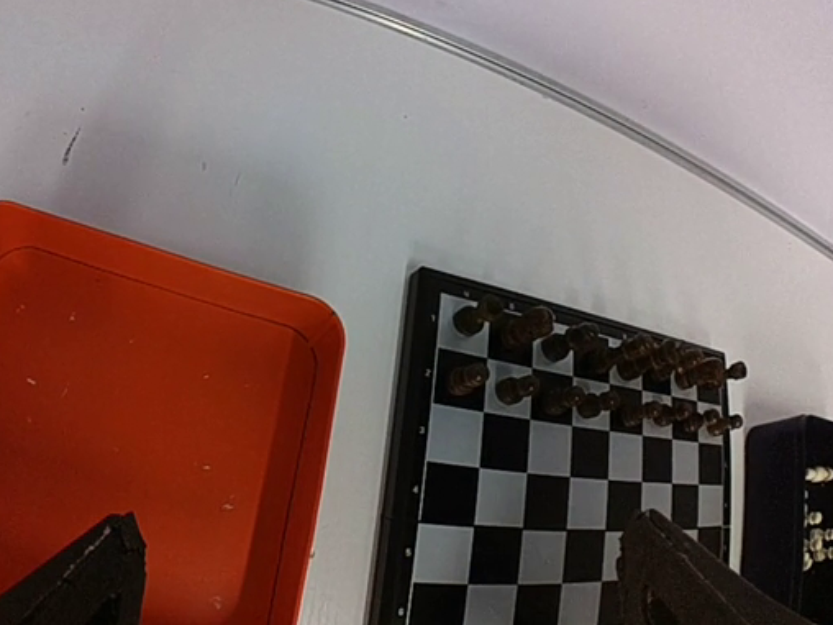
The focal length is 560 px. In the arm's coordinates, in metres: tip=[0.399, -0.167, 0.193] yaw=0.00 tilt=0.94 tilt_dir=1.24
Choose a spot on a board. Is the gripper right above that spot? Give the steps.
Board: pixel (509, 499)
Going straight down, the gripper lands at: (232, 519)
Gap right in the picture: about 0.147 m
Gap up in the picture: about 0.012 m
Picture right, in the arm's axes = (cos(yaw), sin(yaw)) = (cos(0.00), sin(0.00)) = (1.000, 0.000)
Picture up, in the arm's axes = (-sin(yaw), cos(yaw)) = (0.000, 1.000)
Move = gap right * picture right + gap up * picture up = 0.147 * (1.000, 0.000) + 0.012 * (0.000, 1.000) = (0.147, 0.012) m
Goal = tip + move = (0.399, -0.167) + (0.147, 0.012) = (0.546, -0.155) m
Distance to move = sqrt(0.147^2 + 0.012^2) = 0.147 m
Lined up (within 0.02 m)? 0.147 >= 0.02, so no
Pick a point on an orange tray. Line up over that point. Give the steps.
Orange tray: pixel (91, 374)
Going straight down, the gripper lands at: (232, 519)
Gap right in the picture: about -0.076 m
Gap up in the picture: about 0.064 m
Picture right, in the arm's axes = (cos(yaw), sin(yaw)) = (cos(0.00), sin(0.00)) = (1.000, 0.000)
Picture up, in the arm's axes = (-sin(yaw), cos(yaw)) = (0.000, 1.000)
Move = gap right * picture right + gap up * picture up = -0.076 * (1.000, 0.000) + 0.064 * (0.000, 1.000) = (-0.076, 0.064) m
Goal = tip + move = (0.399, -0.167) + (-0.076, 0.064) = (0.323, -0.103) m
Distance to move = sqrt((-0.076)^2 + 0.064^2) = 0.099 m
Lined up to begin with (within 0.02 m)? 0.099 >= 0.02, so no
